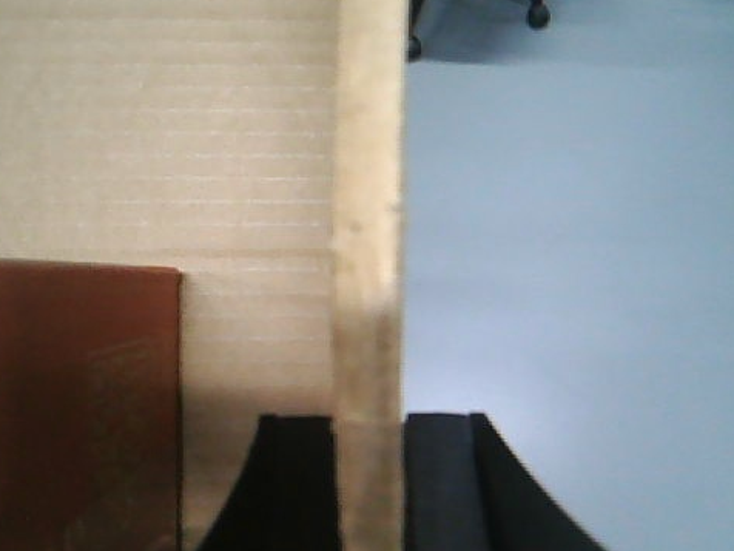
Question: Please verify whether the lens is less than 20 cm from the orange-sided carton at (26, 439). Yes or no?
Answer: yes

Question: How much distance lies between the spot at (358, 138) and the orange-sided carton at (26, 439), point to point (cm)? Reply in plain English.
Answer: Somewhere around 12.4 cm.

Question: Can you see whether the spot at (369, 306) or the spot at (252, 136) is farther from the camera? Reply in plain English.
Answer: My answer is the spot at (252, 136).

